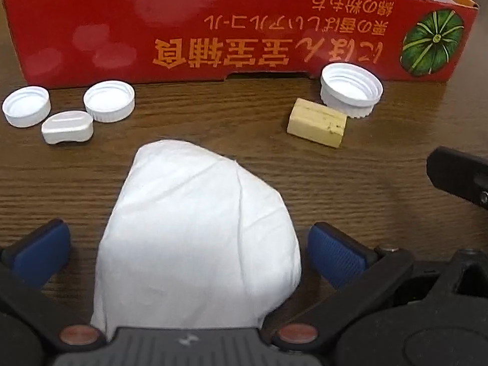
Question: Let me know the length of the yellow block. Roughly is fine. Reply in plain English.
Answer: I'd put the yellow block at 31mm.

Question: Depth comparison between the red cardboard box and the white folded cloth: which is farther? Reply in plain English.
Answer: The red cardboard box lies farther out.

